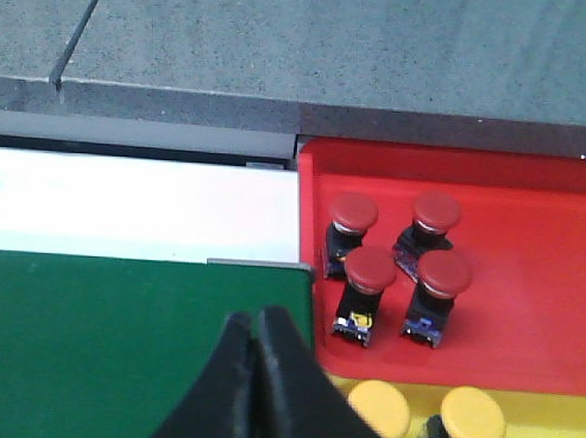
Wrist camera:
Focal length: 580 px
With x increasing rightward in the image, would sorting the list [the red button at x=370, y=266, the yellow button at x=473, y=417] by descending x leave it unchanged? no
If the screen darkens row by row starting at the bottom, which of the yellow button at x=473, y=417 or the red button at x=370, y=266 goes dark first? the yellow button
